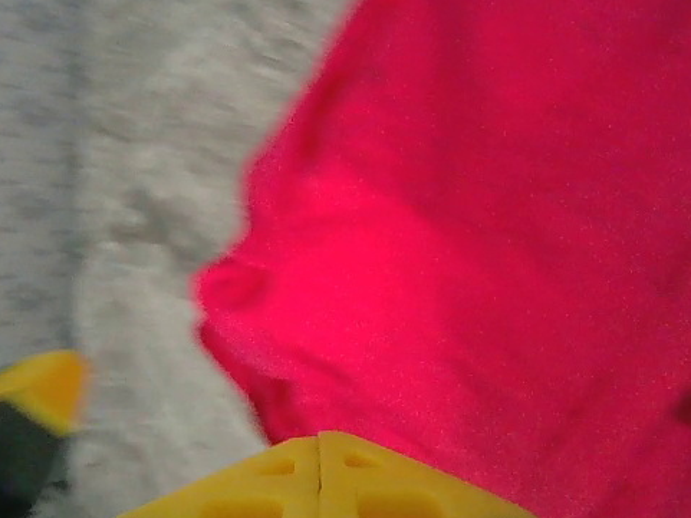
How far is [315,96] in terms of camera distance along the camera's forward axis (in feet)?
0.89

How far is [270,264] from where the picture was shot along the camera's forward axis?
0.885 ft

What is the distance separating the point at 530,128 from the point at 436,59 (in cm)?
4.9

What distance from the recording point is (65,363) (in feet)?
0.92

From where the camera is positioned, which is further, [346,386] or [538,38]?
[346,386]

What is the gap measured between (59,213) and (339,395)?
577 mm

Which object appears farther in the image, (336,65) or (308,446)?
(336,65)

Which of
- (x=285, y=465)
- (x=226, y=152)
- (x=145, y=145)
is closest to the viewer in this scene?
(x=285, y=465)

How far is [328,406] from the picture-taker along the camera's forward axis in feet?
0.94

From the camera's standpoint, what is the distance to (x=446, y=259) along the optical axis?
0.762 feet

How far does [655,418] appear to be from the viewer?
0.22 metres

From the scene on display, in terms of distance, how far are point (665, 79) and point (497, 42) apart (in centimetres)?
6.4

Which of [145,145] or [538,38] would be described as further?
[145,145]

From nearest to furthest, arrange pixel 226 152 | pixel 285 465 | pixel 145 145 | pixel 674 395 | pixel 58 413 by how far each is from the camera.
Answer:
pixel 285 465, pixel 674 395, pixel 58 413, pixel 226 152, pixel 145 145

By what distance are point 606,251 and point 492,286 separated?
44 mm

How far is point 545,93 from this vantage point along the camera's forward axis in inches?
8.93

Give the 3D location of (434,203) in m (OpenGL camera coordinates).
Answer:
(0.036, 0.023, -0.230)

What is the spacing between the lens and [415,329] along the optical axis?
24.2 centimetres

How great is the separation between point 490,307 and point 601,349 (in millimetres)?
44

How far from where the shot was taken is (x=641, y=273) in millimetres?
216

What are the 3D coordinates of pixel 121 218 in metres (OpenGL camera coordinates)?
(-0.237, 0.043, -0.579)

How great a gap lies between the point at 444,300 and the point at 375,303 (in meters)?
0.03

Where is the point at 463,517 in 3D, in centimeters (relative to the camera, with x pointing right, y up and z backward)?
(1.4, -3.0, -6.6)
